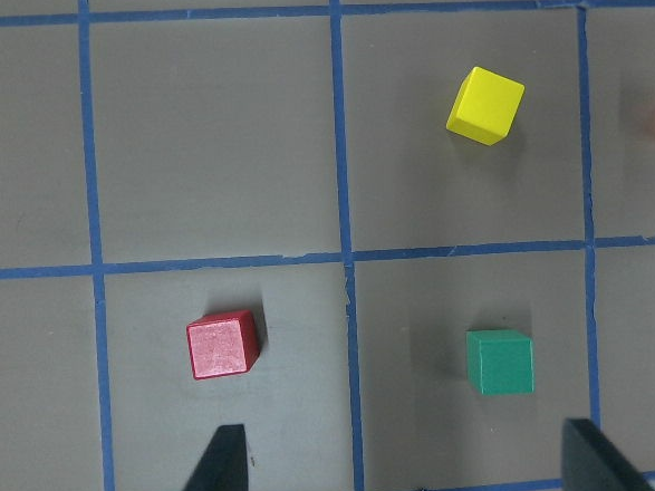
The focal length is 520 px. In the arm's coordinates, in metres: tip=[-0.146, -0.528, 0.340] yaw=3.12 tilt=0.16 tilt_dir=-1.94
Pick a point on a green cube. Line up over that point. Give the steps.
Green cube: pixel (499, 354)
Where the gripper would land: (357, 319)
Gap right in the picture ≈ 0.125 m
Gap up in the picture ≈ -0.029 m
Picture right, in the arm's axes = (cos(yaw), sin(yaw)) = (cos(3.12), sin(3.12)) = (-1.000, 0.022)
Picture up, in the arm's axes = (-sin(yaw), cos(yaw)) = (-0.022, -1.000)
Move = gap right × picture right + gap up × picture up = 0.125 × (-1.000, 0.022) + (-0.029) × (-0.022, -1.000) = (-0.124, 0.032) m
New position = tip + move = (-0.146, -0.528) + (-0.124, 0.032) = (-0.270, -0.496) m
Length of the move = √((-0.124)² + 0.032²) = 0.128 m
Already lined up (within 0.02 m)? 0.128 ≥ 0.02, so no
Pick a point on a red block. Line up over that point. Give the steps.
Red block: pixel (224, 348)
Where the gripper would land: (357, 319)
Gap right in the picture ≈ -0.118 m
Gap up in the picture ≈ -0.018 m
Picture right, in the arm's axes = (cos(yaw), sin(yaw)) = (cos(3.12), sin(3.12)) = (-1.000, 0.022)
Picture up, in the arm's axes = (-sin(yaw), cos(yaw)) = (-0.022, -1.000)
Move = gap right × picture right + gap up × picture up = -0.118 × (-1.000, 0.022) + (-0.018) × (-0.022, -1.000) = (0.118, 0.015) m
New position = tip + move = (-0.146, -0.528) + (0.118, 0.015) = (-0.028, -0.513) m
Length of the move = √(0.118² + 0.015²) = 0.119 m
Already lined up (within 0.02 m)? 0.119 ≥ 0.02, so no
